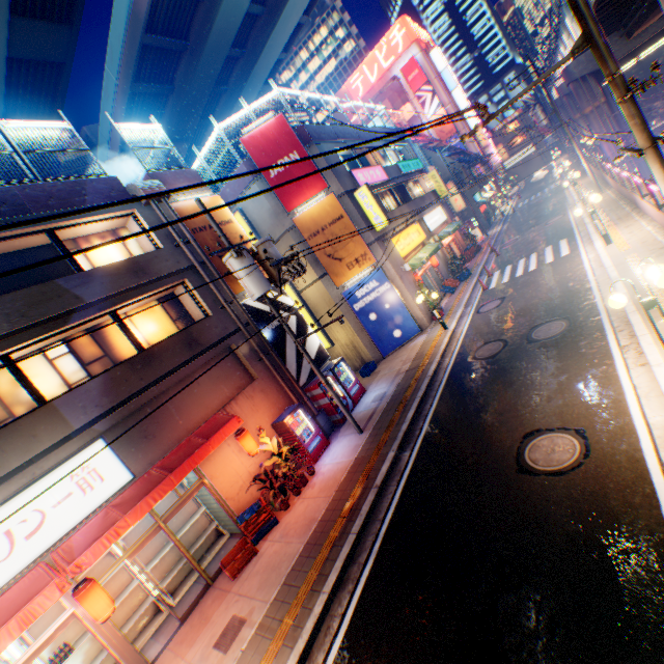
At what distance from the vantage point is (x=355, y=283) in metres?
18.0

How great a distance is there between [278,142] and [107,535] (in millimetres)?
17380

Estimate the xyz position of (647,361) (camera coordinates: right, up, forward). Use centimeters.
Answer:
(688, -64, 723)

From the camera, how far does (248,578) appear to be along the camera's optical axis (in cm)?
888

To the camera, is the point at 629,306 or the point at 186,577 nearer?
the point at 629,306

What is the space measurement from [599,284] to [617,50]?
31.0 meters

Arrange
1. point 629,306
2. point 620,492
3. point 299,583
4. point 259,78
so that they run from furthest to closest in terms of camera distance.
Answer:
point 259,78, point 629,306, point 299,583, point 620,492

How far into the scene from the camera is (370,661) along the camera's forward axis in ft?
17.9

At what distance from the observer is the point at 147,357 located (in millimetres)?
10531

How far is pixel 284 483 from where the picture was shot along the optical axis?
37.2 feet

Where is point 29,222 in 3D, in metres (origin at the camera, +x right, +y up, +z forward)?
(-2.61, 0.94, 2.86)

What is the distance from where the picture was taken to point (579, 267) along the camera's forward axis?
14.3 metres

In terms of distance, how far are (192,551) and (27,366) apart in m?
7.41

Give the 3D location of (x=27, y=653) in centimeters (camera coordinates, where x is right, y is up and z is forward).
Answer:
(-635, -670, 693)

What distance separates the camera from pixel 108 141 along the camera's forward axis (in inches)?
1134

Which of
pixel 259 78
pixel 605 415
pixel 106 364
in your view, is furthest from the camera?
pixel 259 78

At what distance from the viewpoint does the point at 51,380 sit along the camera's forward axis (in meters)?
9.50

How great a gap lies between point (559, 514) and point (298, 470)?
786cm

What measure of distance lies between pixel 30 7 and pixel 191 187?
25510 mm

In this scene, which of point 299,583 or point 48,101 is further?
point 48,101

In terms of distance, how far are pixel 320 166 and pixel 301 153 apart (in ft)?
3.77

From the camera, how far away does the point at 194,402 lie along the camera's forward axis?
37.1 feet

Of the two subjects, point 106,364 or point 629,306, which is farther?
point 106,364
